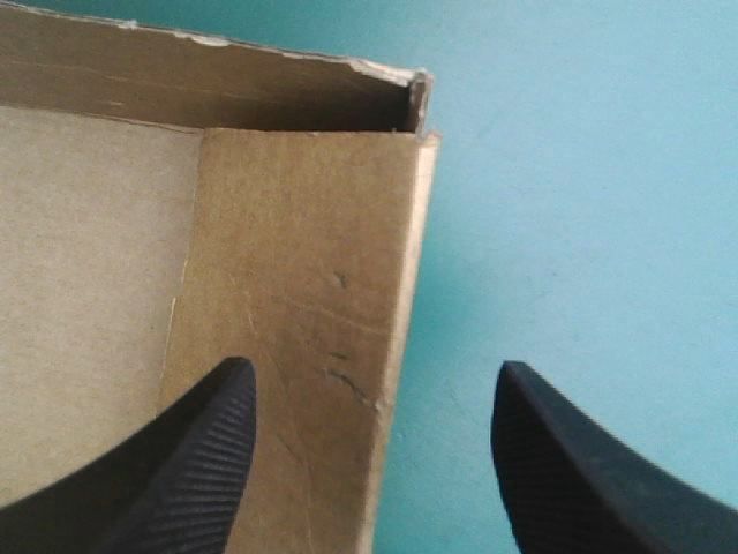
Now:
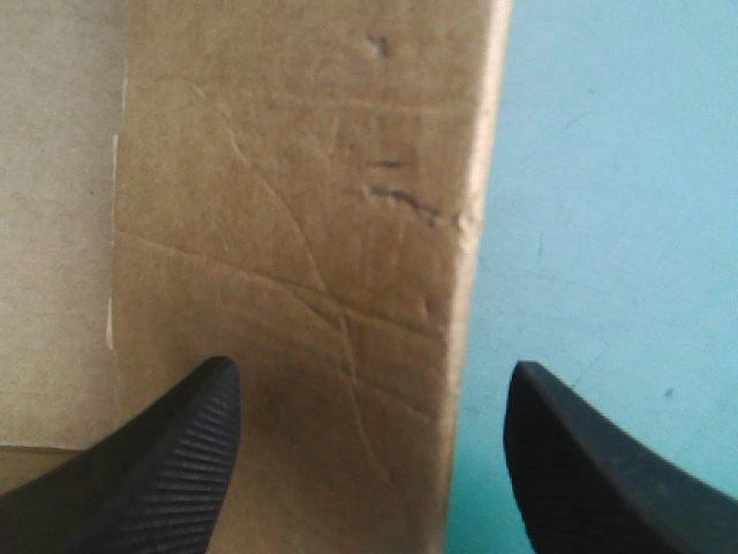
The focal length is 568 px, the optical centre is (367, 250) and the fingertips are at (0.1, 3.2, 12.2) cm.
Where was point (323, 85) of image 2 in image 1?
[307, 295]
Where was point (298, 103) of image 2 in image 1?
[292, 302]
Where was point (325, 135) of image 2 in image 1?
[305, 327]
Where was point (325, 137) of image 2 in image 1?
[305, 329]
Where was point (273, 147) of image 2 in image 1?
[274, 328]
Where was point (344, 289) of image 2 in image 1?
[308, 437]
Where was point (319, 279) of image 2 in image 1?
[294, 427]
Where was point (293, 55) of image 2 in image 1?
[291, 271]
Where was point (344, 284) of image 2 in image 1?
[308, 434]
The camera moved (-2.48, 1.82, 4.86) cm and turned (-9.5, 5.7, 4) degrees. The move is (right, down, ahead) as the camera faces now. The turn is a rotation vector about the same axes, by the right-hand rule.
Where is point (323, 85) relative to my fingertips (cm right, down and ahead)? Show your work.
Same point in image 1: (307, 295)
Lens distortion: small
Corrected for the turn = (307, 295) rotated by (9.5, -5.7, -4) degrees = (249, 207)
Disparity in y = 207 - 85 = 122 px
Pixels from centre = 207 - 250 = -43 px
Depth = (focal length * move down - pixels from centre * move ahead) / disparity = (568 * 1.82 - (-43) * 4.86) / 122 = (1033.76 - (-208.98)) / 122 = 1242.74 / 122 = 10.2 cm
Right of the camera = (x - centre x) * depth / focal length = (323 - 367) * 10.2 / 568 = -0.8 cm
Down from the camera = (y - centre y) * depth / focal length = (85 - 250) * 10.2 / 568 = -3.0 cm
From the fingertips = (right, down, depth) - fingertips = (-0.8, -3.0, 10.2) - (0.1, 3.2, 12.2) = (-0.9, -6.2, -2.0) cm
Between the fingers? no
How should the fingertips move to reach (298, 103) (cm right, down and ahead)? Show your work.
Same point in image 1: (292, 302)
Lens distortion: small
Corrected for the turn = (292, 302) rotated by (9.5, -5.7, -4) degrees = (234, 215)
Disparity in y = 215 - 103 = 112 px
Pixels from centre = 215 - 250 = -35 px
Depth = (focal length * move down - pixels from centre * move ahead) / disparity = (568 * 1.82 - (-35) * 4.86) / 112 = (1033.76 - (-170.1)) / 112 = 1203.86 / 112 = 10.7 cm
Right of the camera = (x - centre x) * depth / focal length = (298 - 367) * 10.7 / 568 = -1.3 cm
Down from the camera = (y - centre y) * depth / focal length = (103 - 250) * 10.7 / 568 = -2.8 cm
From the fingertips = (right, down, depth) - fingertips = (-1.3, -2.8, 10.7) - (0.1, 3.2, 12.2) = (-1.4, -6.0, -1.5) cm
Between the fingers? no
